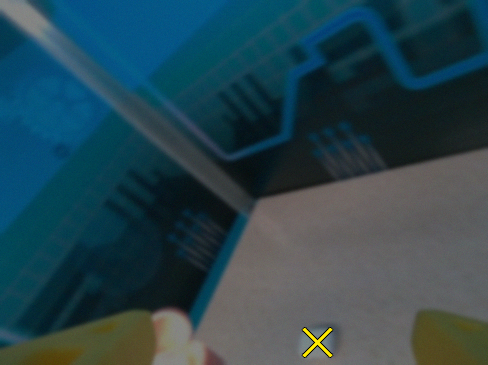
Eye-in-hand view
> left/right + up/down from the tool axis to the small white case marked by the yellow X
The move is 0.056 m right and 0.331 m down.
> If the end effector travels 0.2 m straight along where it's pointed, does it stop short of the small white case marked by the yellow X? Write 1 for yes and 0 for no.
1
